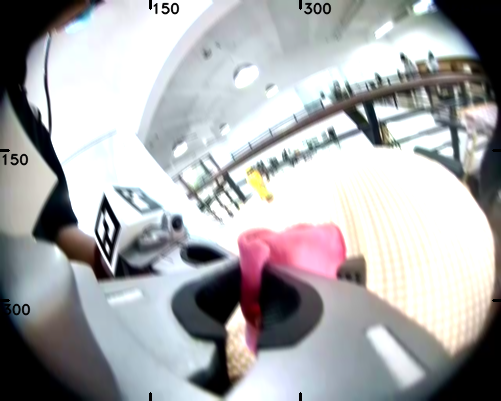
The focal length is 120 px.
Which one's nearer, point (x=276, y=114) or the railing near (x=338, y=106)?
The railing near (x=338, y=106).
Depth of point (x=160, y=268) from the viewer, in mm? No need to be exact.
87mm.
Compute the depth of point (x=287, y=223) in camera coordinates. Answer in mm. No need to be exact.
421mm.
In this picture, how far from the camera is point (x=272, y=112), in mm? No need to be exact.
5436mm.
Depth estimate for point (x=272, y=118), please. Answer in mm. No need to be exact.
5643mm.
